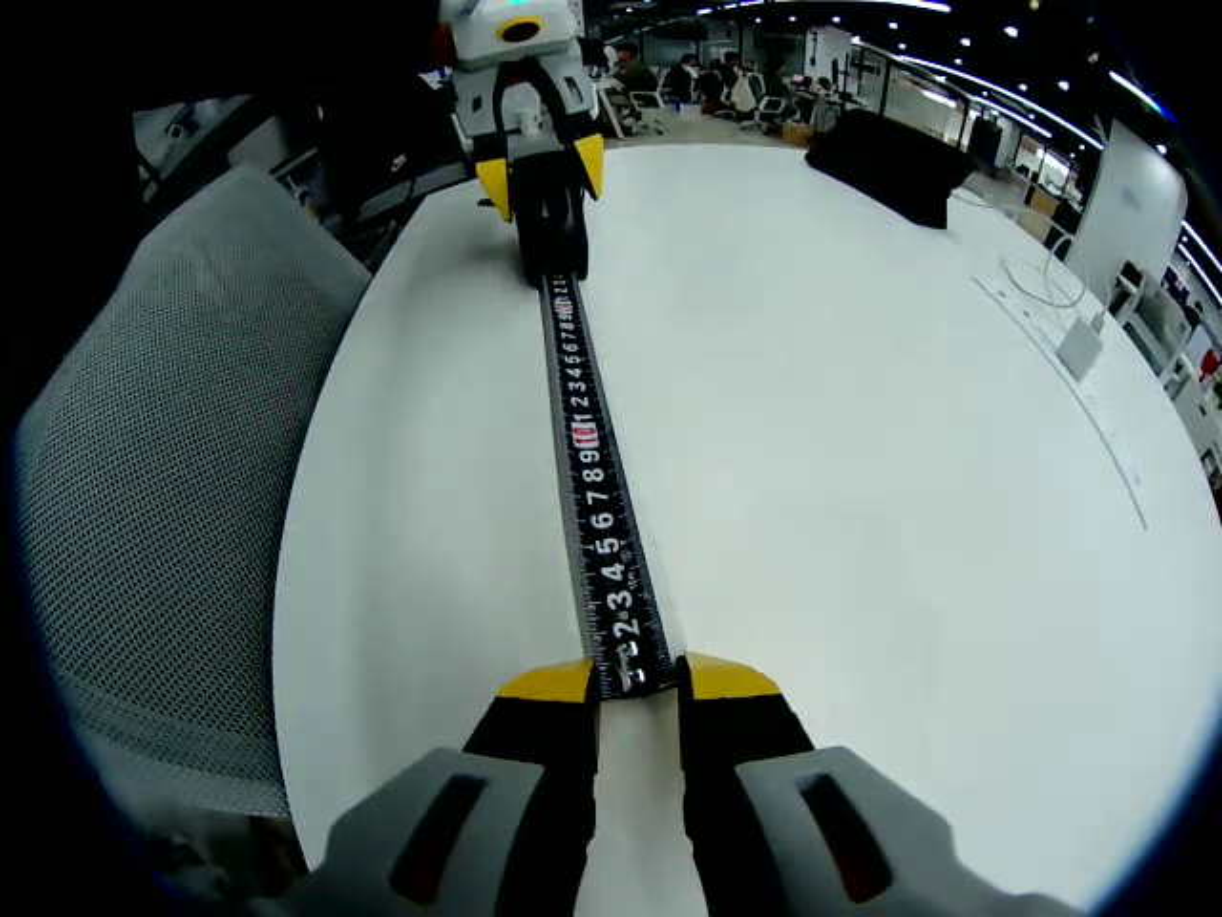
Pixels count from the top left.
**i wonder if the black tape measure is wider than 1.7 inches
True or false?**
False

